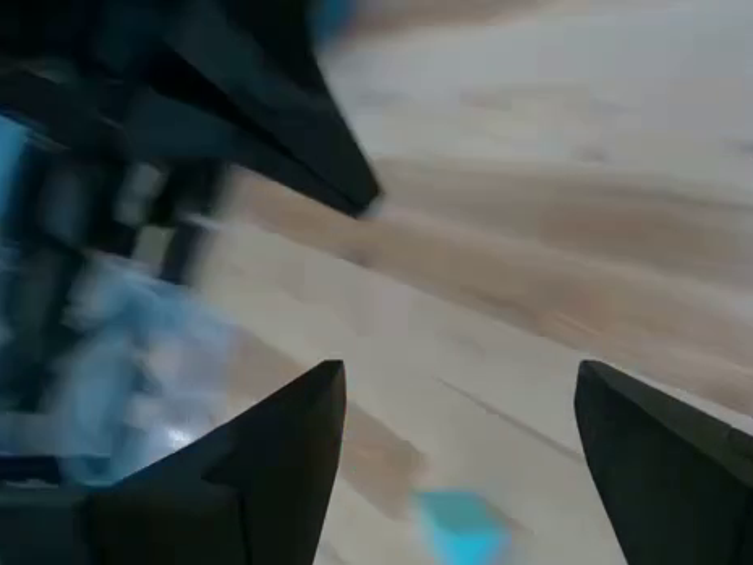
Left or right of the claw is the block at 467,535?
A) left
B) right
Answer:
B)
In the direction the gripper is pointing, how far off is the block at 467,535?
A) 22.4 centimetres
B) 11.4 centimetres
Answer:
B)
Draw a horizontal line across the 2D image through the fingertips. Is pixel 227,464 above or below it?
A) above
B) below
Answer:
B)
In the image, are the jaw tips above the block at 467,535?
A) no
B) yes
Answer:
B)
